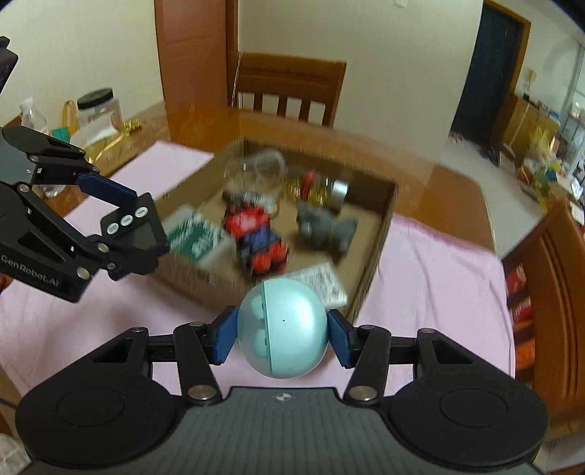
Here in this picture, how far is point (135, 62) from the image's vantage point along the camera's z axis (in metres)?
1.066

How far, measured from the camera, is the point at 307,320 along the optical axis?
11.9 centimetres

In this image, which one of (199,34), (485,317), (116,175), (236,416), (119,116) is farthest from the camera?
(199,34)

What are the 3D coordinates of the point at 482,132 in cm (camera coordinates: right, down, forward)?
(276.1, -163.9, 276.7)

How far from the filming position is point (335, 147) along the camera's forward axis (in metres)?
0.545

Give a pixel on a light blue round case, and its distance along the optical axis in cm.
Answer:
(283, 327), 11.6 cm

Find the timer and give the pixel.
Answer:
[134,236]

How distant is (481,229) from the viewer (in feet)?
1.345

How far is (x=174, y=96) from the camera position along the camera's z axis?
1543mm

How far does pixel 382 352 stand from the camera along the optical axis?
0.076 meters

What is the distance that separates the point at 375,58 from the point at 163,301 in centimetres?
203.3

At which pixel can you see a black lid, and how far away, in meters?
(95,98), 0.418 meters

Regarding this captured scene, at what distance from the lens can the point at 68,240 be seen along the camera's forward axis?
99 mm

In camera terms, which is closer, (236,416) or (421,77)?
(236,416)

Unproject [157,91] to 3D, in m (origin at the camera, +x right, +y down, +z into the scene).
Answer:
(-0.771, -0.975, 1.324)

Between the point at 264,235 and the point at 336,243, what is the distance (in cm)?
8.3

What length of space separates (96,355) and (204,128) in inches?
24.28

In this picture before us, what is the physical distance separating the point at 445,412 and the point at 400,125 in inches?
87.01

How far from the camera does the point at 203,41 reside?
1507 mm
